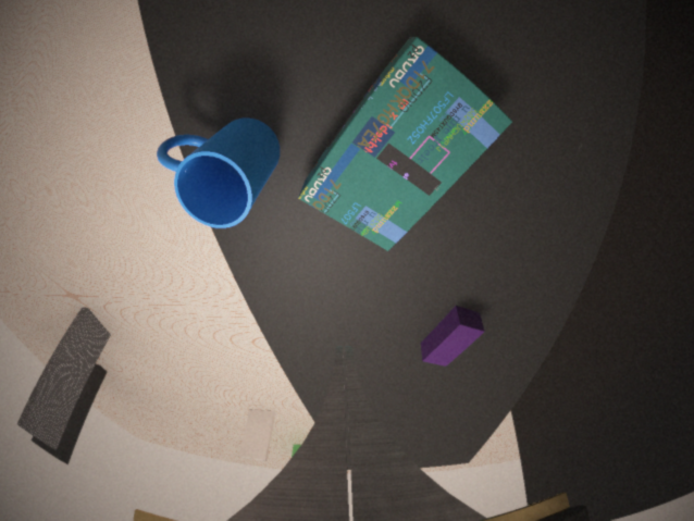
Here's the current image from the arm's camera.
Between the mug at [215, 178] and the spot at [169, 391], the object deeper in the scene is the spot at [169, 391].
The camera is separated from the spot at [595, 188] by 28.1 cm.
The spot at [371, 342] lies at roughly 47.7 cm from the camera.
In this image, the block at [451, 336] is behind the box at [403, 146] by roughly 16.3 cm.
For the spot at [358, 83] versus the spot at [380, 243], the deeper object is the spot at [380, 243].
